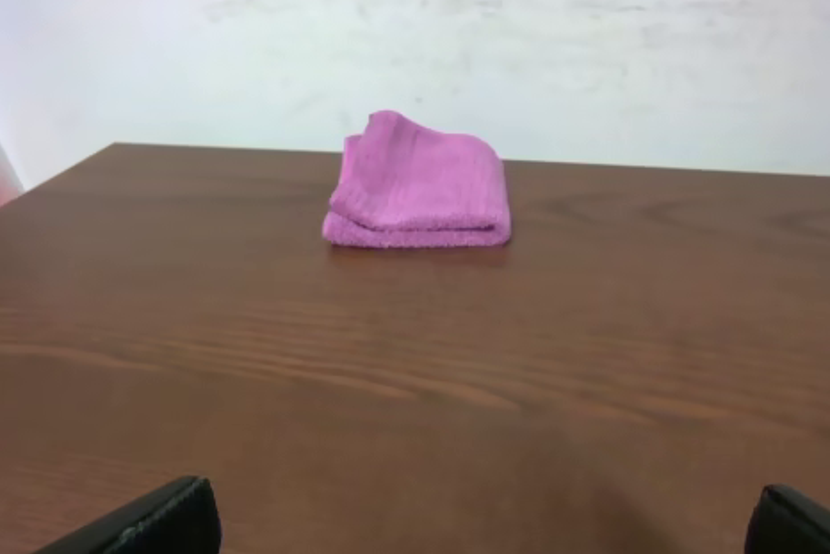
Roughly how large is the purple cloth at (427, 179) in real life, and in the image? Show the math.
Physical size ~ 13.5 cm
Endpoints: (341, 179), (503, 179)
Size in the image = 503 - 341 = 162 px
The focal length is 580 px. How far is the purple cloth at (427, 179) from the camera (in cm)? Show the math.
Depth = focal length * physical size / size in the image = 580 * 13.5 / 162 = 48.3 cm
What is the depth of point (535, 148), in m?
0.648
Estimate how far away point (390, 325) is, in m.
0.393
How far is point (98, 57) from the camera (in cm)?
67.6
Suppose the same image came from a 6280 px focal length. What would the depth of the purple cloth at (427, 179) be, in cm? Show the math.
Depth = focal length * physical size / size in the image = 6280 * 13.5 / 162 = 523.3 cm
